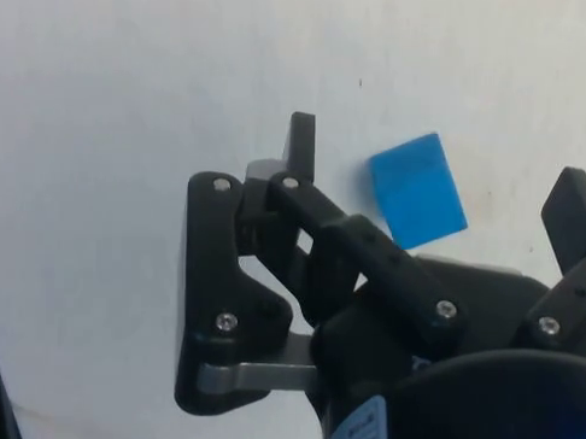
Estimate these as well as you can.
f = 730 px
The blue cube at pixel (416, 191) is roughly 5.2 centimetres across.
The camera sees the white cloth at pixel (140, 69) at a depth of 46.7 centimetres.
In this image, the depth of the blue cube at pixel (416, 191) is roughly 46.2 centimetres.
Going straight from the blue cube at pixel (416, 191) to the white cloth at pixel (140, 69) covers 19.1 centimetres.
